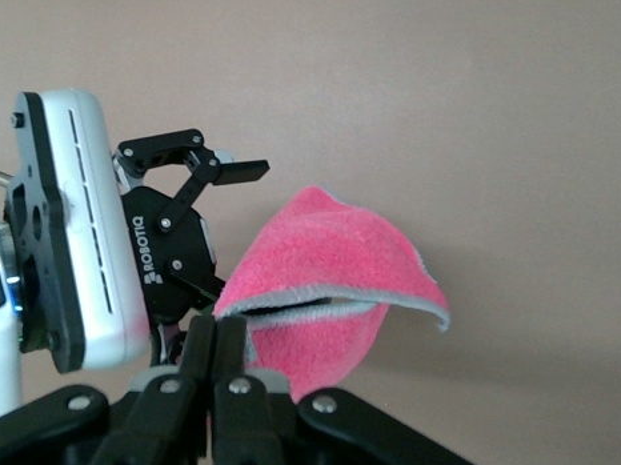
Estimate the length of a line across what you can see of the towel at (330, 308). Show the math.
Real size ≈ 6.5 cm
Edge pixels: (274, 216), (362, 359)
Size in pixels = √((362 - 274)² + (359 - 216)²) = 168 px
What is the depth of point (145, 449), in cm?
8.9
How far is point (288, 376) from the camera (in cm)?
18.4
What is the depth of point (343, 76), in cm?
54.3
